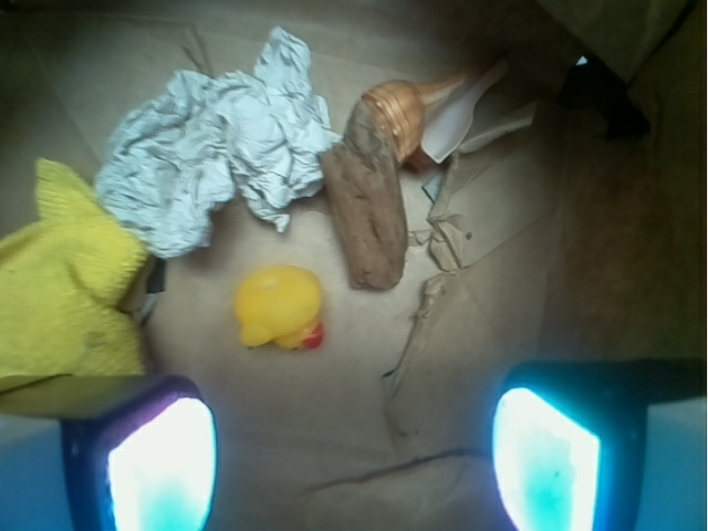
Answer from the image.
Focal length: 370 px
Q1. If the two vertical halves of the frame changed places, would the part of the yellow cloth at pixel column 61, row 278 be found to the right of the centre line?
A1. yes

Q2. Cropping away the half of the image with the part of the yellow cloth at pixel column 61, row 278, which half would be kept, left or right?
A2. right

